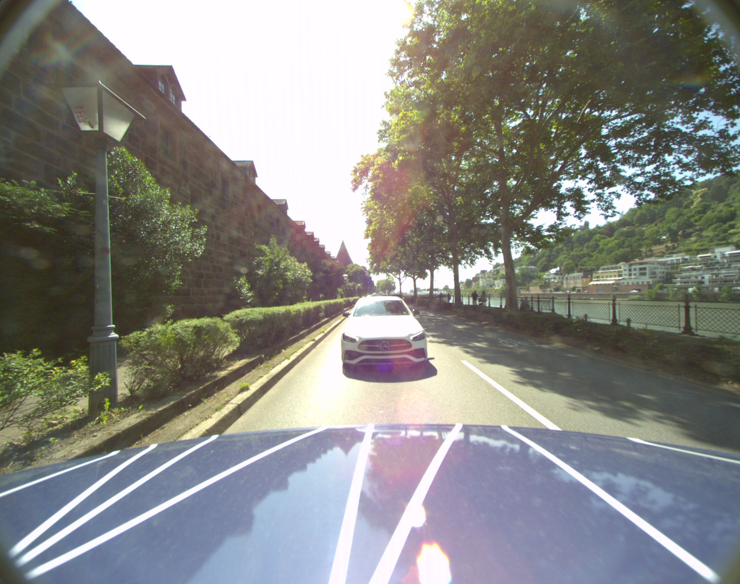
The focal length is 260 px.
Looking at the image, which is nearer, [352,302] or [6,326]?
[6,326]

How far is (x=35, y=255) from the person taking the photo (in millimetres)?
4858

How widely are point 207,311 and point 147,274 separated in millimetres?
5378

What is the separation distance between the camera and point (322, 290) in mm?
37028

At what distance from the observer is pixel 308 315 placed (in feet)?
31.8

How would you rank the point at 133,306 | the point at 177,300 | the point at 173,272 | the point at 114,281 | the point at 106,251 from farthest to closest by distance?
the point at 177,300 → the point at 173,272 → the point at 133,306 → the point at 114,281 → the point at 106,251

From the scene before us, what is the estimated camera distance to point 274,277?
1476 centimetres

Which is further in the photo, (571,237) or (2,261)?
(571,237)

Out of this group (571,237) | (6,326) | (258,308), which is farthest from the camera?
(571,237)

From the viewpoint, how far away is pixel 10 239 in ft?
14.8

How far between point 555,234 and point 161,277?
25.8 metres

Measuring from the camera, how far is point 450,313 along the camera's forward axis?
20.1m

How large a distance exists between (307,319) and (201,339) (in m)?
5.84

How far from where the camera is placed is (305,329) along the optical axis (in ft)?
32.4

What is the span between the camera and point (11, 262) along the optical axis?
14.9 feet

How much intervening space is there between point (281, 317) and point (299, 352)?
40.8 inches

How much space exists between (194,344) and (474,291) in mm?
24596

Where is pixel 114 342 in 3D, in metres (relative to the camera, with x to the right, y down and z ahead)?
(-6.63, 1.22, 6.71)

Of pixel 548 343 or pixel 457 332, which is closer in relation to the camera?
pixel 548 343

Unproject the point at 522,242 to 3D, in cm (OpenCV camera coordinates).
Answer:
(1556, -544, 2679)

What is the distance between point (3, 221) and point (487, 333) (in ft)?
42.9

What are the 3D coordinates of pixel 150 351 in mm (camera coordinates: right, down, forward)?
(-2862, 728, 3364)

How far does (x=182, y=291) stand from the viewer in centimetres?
1084
